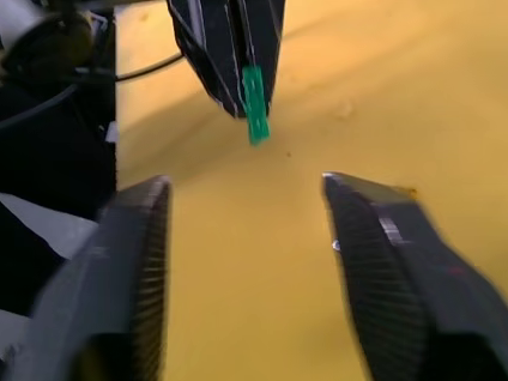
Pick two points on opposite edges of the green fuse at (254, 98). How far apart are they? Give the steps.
True size ≈ 2.0 cm
Edge pixels: (250, 66), (260, 142)
Size in pixels = √((260 − 250)² + (142 − 66)²) = 77 px
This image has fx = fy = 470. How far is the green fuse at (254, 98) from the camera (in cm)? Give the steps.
Distance = focal length × true size / size in pixels = 470 × 2.0 / 77 = 12.2 cm
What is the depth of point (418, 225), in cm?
7.1
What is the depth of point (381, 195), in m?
0.08
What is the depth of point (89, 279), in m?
0.06
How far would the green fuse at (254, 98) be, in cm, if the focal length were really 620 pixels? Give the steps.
Distance = focal length × true size / size in pixels = 620 × 2.0 / 77 = 16.1 cm
